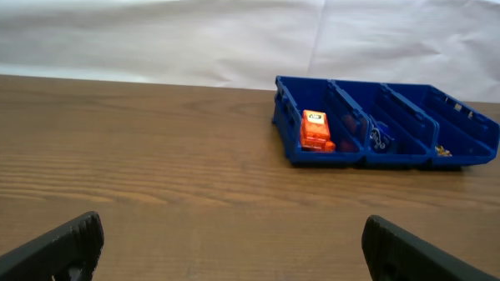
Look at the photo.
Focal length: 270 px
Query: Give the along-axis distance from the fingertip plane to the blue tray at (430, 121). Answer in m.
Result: 0.289 m.
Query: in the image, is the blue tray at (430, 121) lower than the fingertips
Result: No.
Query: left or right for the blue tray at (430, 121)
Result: Right.
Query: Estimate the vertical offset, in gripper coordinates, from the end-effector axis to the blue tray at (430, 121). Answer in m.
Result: Down: 0.081 m.
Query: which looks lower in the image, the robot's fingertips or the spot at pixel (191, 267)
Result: The spot at pixel (191, 267).
